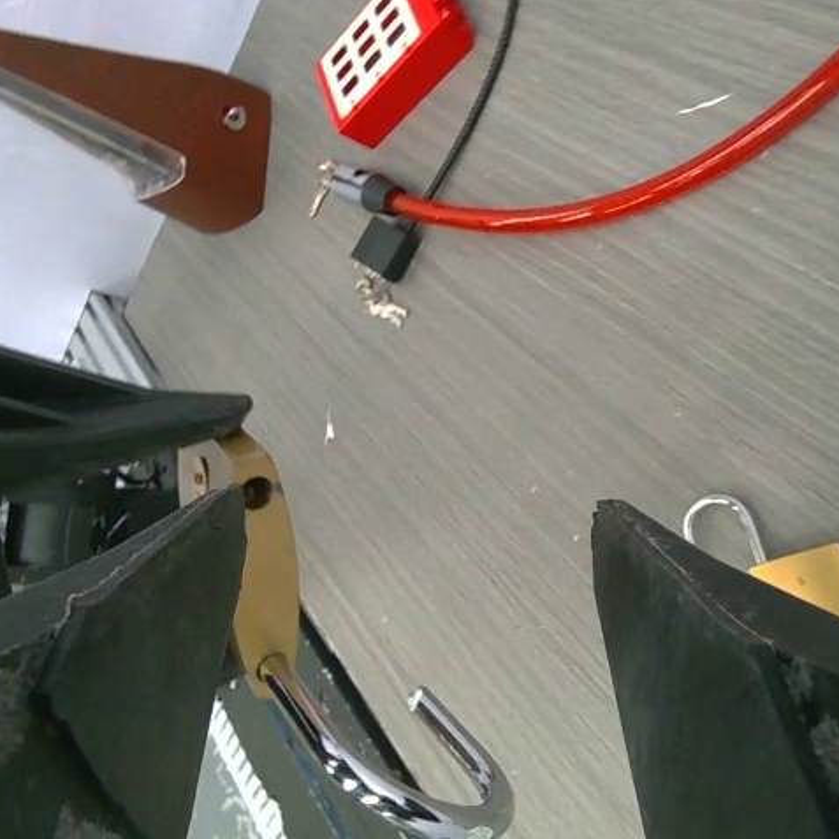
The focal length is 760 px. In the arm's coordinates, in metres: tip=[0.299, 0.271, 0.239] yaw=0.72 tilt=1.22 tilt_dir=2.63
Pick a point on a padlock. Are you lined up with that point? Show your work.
Padlock: at (808, 574)
Going straight down, the gripper lands at: (777, 544)
Gap right in the picture ≈ 0.014 m
Gap up in the picture ≈ -0.013 m
Picture right, in the arm's axes = (cos(yaw), sin(yaw)) = (cos(0.72), sin(0.72)) = (0.752, 0.659)
Picture up, in the arm's axes = (-sin(yaw), cos(yaw)) = (-0.659, 0.752)
Move = gap right * picture right + gap up * picture up = 0.014 * (0.752, 0.659) + (-0.013) * (-0.659, 0.752) = (0.019, -0.001) m
Target = tip + move = (0.299, 0.271) + (0.019, -0.001) = (0.318, 0.270) m
Length of the move = sqrt(0.019^2 + (-0.001)^2) = 0.019 m
Lined up (within 0.02 m)? 0.019 < 0.02, so yes
